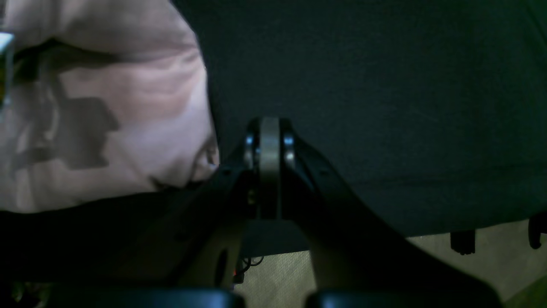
Give me the range from the camera to pixel (155, 127). Give it in millimeters. Digits only.
183

Find the depth of pixel (445, 81). Give it in millimeters. Digits only.
207

Which is nearer to us in this shot, pixel (539, 188) or the T-shirt at (106, 106)?
T-shirt at (106, 106)

Judging from the image, how far is pixel (155, 127) from the T-shirt at (106, 106)? Give it in millimeters. Digits only.
39

What's the depth to pixel (303, 71)? Give it in millimeters. Digits only.
197

